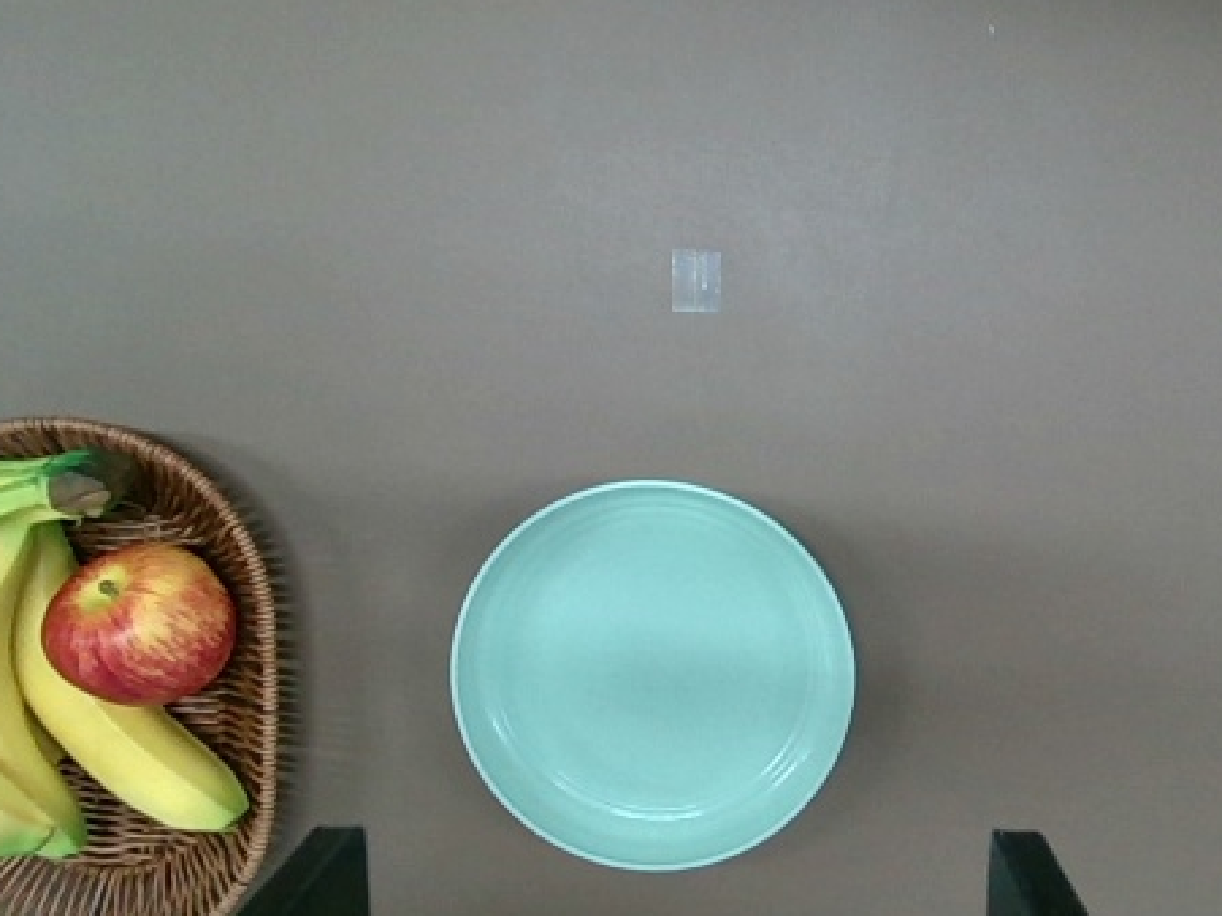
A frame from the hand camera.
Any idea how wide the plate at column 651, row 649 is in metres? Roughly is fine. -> I'd put it at 0.20 metres.
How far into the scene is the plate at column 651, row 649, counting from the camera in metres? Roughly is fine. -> It's about 0.53 metres away.
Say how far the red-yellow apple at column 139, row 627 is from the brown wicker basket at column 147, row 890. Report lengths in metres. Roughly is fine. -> It comes to 0.17 metres.
